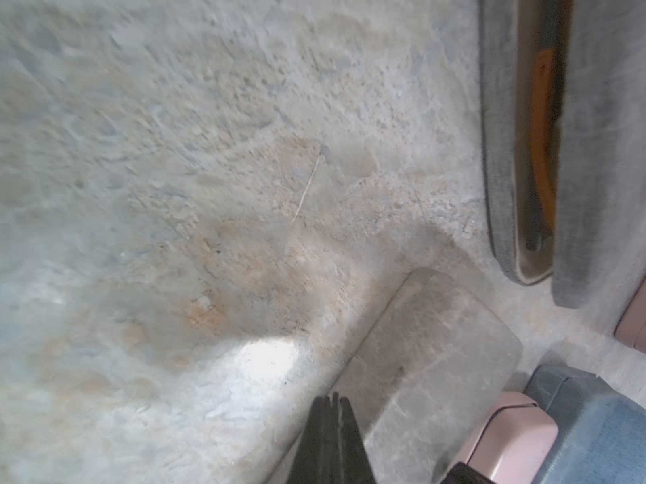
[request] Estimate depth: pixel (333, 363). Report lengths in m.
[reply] 0.121 meters from the camera.
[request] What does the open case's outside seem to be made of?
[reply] Woven fabric
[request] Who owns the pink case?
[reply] The photo can't tell me who owns the pink case.
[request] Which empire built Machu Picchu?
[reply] The Inca Empire
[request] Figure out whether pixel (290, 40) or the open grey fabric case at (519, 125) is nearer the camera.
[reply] Pixel (290, 40) is nearer.
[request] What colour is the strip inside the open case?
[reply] Orange
